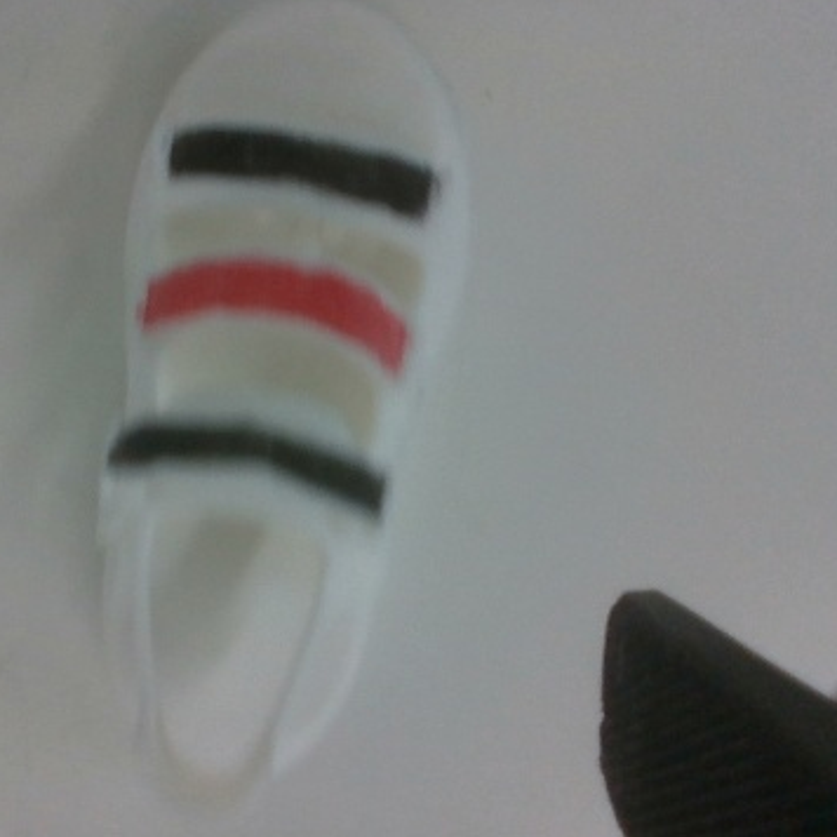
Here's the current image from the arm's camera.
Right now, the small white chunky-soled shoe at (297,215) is 68 mm from the gripper tips.
